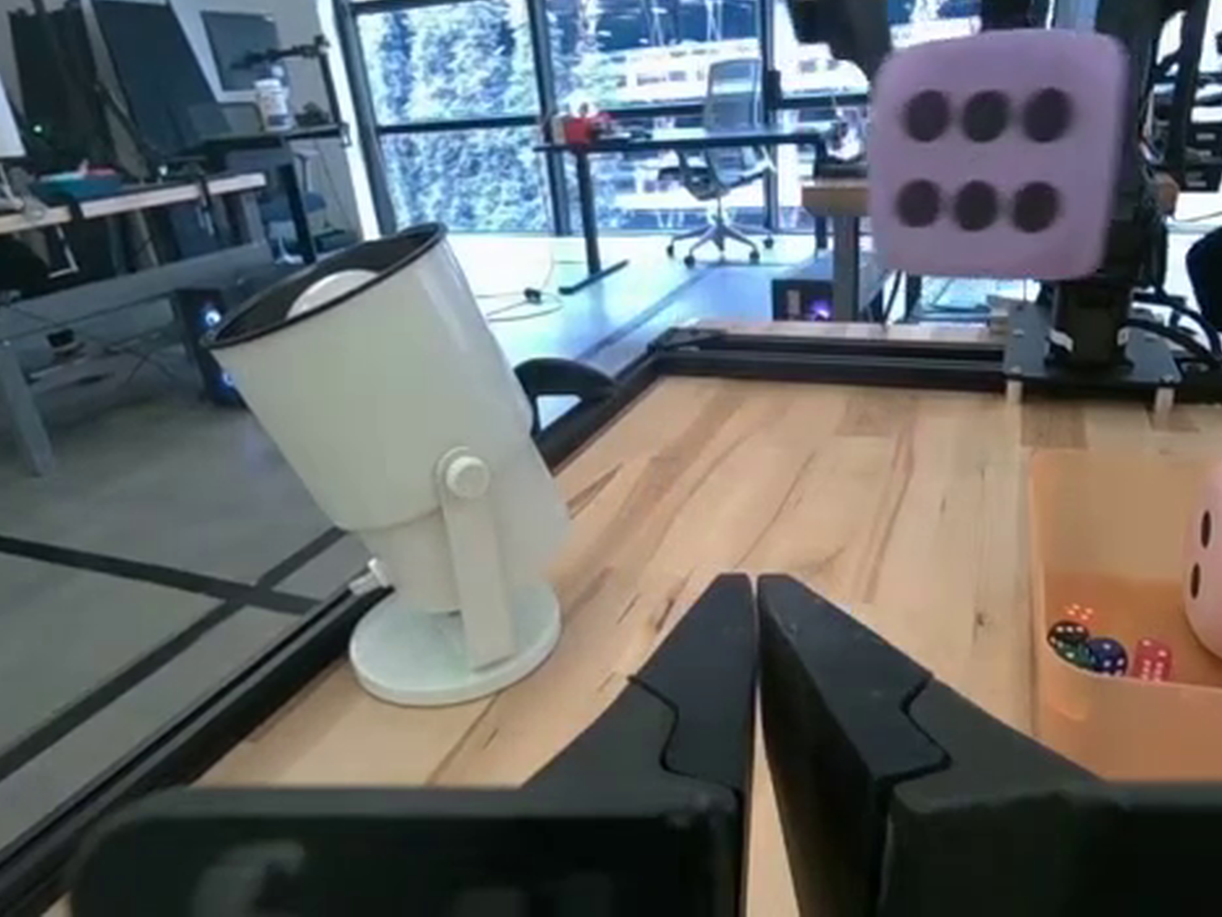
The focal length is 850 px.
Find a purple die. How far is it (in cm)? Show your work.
Location: (1001, 124)
Edges: (870, 154), (1118, 154)
Span in the image = 1118 − 870 = 248 px
Physical span ≈ 7.9 cm
Depth = focal length × physical span / span in the image = 850 × 7.9 / 248 = 27.1 cm
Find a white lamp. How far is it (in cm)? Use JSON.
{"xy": [361, 356], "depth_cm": 32.1}
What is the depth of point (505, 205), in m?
5.114
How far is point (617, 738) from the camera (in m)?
0.064
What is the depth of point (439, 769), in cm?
35.0
